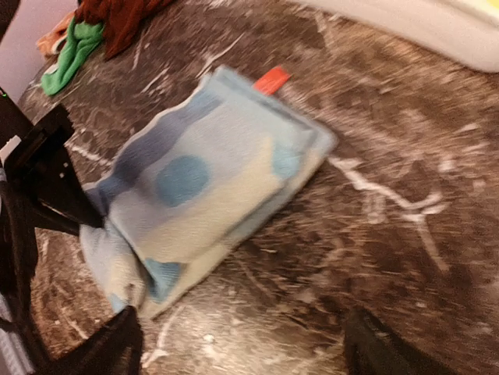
### Which way should the gripper drift, right or left, to steer clear of the rust towel at (122, 16)?
right

### To move the rust towel at (122, 16) toward the middle of the image, do I slide it right or left?
right

